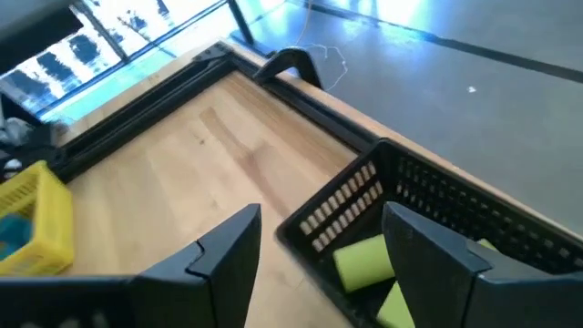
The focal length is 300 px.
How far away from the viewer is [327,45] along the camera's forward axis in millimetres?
2227

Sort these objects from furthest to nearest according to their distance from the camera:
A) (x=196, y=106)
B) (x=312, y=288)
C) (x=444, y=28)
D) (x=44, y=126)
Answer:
(x=444, y=28), (x=44, y=126), (x=196, y=106), (x=312, y=288)

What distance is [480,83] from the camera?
5.026ft

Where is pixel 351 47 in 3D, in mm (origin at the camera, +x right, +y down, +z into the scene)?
(375, -830, 2102)

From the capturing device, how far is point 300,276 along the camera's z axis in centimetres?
23.8

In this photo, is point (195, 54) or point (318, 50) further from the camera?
point (318, 50)

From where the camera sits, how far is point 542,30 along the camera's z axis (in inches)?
64.26

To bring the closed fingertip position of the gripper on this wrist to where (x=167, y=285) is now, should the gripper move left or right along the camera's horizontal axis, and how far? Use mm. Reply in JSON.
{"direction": "left", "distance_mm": 31}

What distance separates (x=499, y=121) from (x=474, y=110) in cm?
12.6

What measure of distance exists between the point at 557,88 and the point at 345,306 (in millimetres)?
1734

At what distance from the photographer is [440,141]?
1381mm

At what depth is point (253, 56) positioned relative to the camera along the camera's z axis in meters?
0.474

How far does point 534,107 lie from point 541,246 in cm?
153.8

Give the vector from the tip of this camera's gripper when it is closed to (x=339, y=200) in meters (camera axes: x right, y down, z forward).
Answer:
(0.021, 0.009, 0.118)

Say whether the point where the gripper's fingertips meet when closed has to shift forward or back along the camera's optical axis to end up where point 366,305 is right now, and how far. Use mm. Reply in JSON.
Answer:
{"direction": "forward", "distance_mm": 95}

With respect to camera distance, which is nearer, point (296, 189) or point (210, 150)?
point (296, 189)

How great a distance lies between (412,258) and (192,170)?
0.325m

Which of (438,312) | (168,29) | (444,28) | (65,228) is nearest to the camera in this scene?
(438,312)

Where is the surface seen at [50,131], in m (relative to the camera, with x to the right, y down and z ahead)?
(-0.430, -0.057, 0.509)

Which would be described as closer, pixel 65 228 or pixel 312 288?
pixel 312 288

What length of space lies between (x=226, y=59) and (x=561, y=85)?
1626 mm

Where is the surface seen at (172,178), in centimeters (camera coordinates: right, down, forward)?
(-15.6, 1.7, 36.7)

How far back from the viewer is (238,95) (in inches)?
17.29

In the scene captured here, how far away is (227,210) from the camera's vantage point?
0.307 meters

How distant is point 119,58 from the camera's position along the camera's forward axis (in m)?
3.055

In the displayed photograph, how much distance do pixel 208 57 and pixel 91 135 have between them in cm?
22.5

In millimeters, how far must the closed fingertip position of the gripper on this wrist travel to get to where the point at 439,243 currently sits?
44
